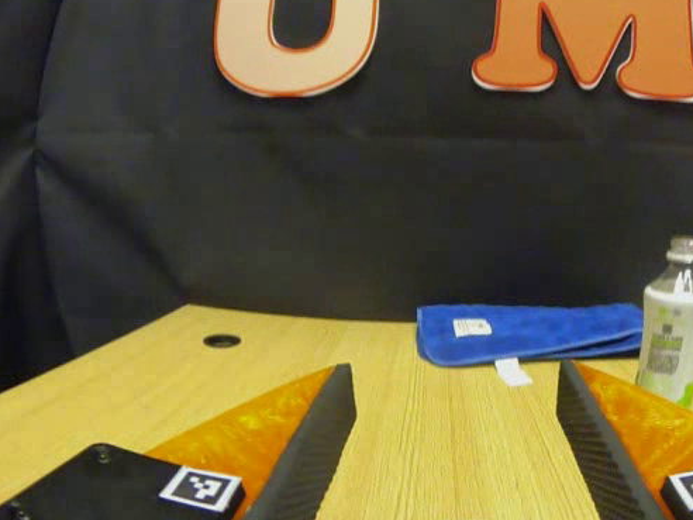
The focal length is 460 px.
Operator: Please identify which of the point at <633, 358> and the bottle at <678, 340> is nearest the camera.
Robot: The bottle at <678, 340>.
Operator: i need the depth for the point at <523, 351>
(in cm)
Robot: 54.3 centimetres.
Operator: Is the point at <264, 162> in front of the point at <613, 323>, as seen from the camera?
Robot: No.
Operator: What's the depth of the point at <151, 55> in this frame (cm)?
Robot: 62.7 centimetres.
